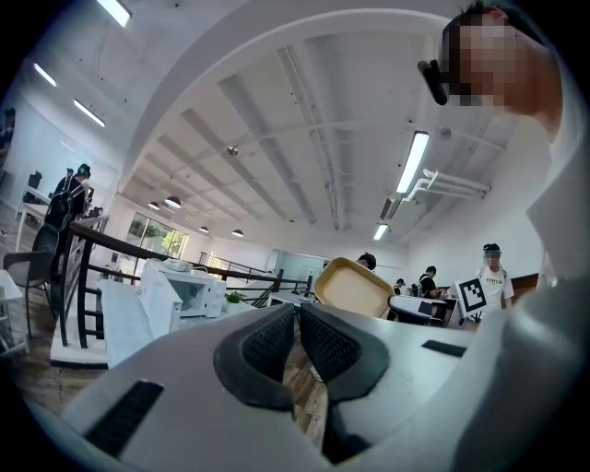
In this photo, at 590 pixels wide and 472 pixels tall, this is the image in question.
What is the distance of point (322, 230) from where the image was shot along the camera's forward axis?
6.309m

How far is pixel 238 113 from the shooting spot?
6.317 feet

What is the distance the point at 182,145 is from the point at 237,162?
187.8 centimetres

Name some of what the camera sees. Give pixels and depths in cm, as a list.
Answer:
- container (355, 288): 30.5 cm

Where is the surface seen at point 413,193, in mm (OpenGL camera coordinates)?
(2025, 745, -1944)

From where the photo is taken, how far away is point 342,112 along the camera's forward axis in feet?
5.607

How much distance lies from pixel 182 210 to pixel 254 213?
402.6 centimetres

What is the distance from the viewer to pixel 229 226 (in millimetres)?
7316

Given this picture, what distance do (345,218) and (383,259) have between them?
93.79 inches

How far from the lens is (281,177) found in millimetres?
3609

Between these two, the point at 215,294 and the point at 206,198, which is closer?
the point at 215,294

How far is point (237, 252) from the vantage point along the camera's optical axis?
6.852 meters

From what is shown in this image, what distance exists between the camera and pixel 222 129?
257.6 centimetres

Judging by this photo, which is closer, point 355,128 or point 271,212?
point 355,128

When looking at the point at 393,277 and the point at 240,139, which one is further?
the point at 393,277

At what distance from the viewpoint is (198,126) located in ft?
7.895

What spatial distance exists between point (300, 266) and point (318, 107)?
585.1 cm

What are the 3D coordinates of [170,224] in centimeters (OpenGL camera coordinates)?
(-654.4, 60.2, -576.8)
